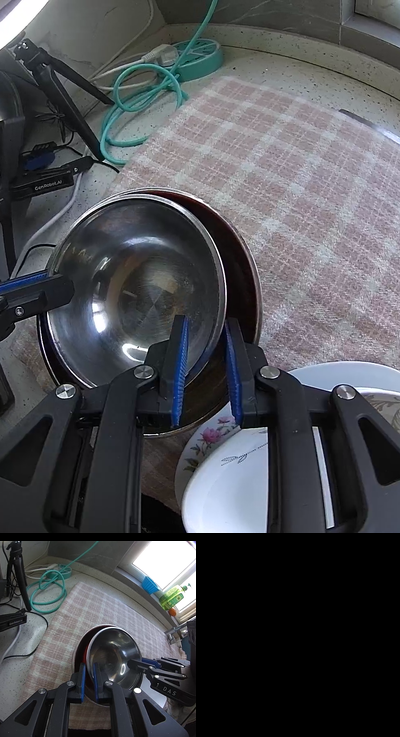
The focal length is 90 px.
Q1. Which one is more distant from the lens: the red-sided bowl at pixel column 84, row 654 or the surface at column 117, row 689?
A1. Farther: the red-sided bowl at pixel column 84, row 654

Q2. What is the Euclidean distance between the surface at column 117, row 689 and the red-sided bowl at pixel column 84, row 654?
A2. Close to 6.8 centimeters.

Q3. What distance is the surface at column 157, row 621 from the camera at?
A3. I'd estimate 51.9 centimeters.

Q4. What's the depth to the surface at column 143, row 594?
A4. It's about 43.4 centimeters away.

